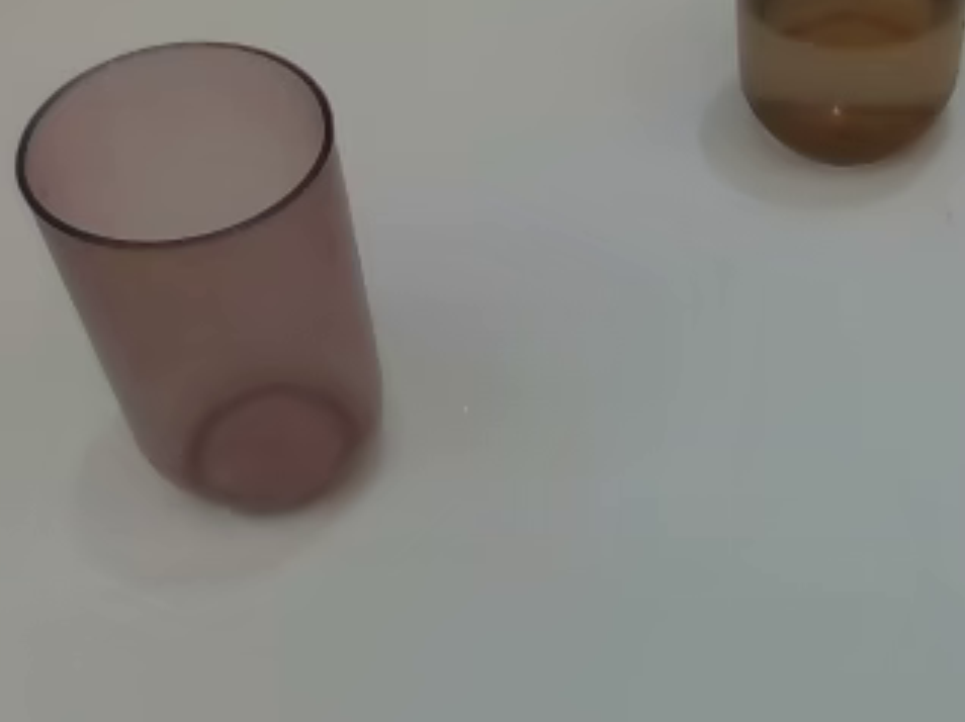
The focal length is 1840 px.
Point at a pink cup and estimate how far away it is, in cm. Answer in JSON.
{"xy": [204, 268], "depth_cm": 37.0}
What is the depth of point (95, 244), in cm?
36.4
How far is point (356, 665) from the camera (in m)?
0.412
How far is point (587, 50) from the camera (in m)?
0.555
